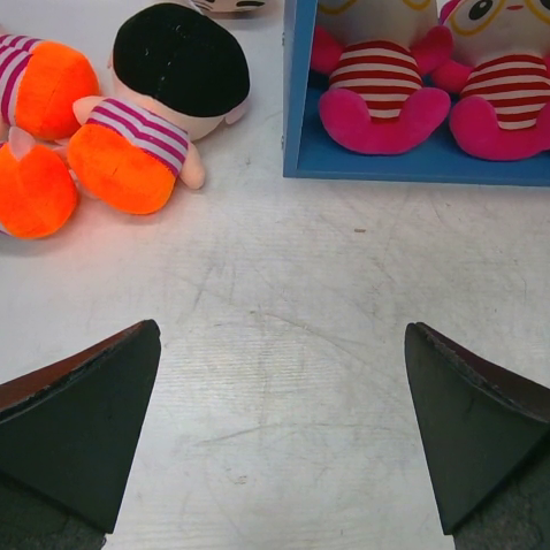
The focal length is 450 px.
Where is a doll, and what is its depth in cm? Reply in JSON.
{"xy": [6, 188], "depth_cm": 31.9}
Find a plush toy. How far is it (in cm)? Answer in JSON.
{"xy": [520, 63], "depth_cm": 38.2}
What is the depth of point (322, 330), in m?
0.381
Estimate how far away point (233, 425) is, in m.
0.352
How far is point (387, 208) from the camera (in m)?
0.422
